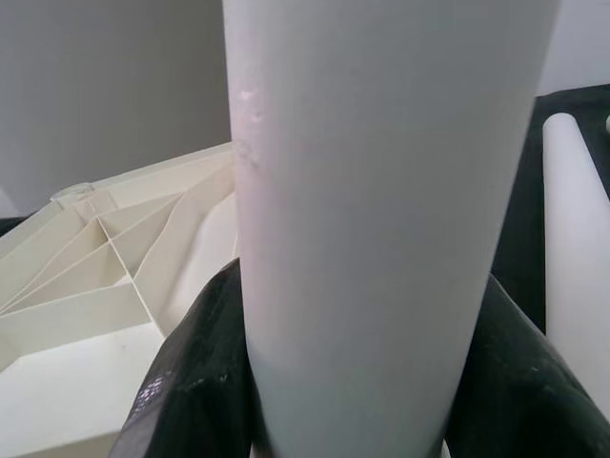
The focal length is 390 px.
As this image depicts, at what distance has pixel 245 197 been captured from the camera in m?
0.057

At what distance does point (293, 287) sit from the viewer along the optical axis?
0.176ft

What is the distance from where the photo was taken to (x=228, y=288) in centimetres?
6.9

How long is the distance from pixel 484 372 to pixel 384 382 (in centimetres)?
1.6

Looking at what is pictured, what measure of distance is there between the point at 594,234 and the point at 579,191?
5.7 centimetres

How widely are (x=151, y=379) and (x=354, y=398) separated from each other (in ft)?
0.103

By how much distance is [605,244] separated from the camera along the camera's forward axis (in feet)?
0.767

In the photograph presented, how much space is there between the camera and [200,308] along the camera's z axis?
2.62 inches

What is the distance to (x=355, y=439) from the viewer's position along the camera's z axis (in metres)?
0.059

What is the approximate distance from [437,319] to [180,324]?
4.2cm

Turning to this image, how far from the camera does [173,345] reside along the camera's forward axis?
61 millimetres

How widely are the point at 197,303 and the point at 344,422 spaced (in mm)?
31

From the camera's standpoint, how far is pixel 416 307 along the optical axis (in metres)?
0.053

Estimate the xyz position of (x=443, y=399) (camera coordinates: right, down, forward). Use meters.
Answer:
(0.022, 0.028, 0.061)

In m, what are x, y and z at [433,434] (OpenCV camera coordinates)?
(0.021, 0.035, 0.063)

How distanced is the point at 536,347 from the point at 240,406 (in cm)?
4.6

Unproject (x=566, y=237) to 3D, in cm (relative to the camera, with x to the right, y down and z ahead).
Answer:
(17.1, 0.8, 25.1)

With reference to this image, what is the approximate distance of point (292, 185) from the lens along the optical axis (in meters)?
0.053
